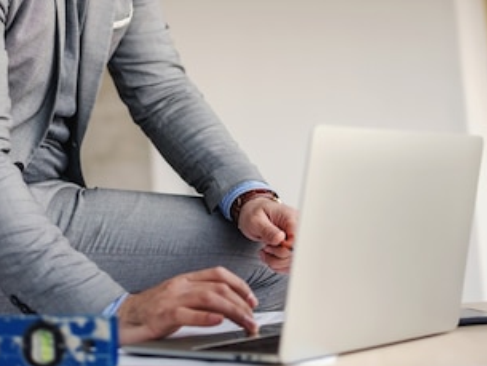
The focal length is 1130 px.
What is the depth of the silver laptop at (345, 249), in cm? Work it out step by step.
Edge pixels: (125, 350), (480, 138)
Actual span: about 39.0 cm
Span in pixels = sqrt((480 - 125)^2 + (350 - 138)^2) = 413 px
Distance = focal length * actual span / span in pixels = 1130 * 39.0 / 413 = 106.7 cm
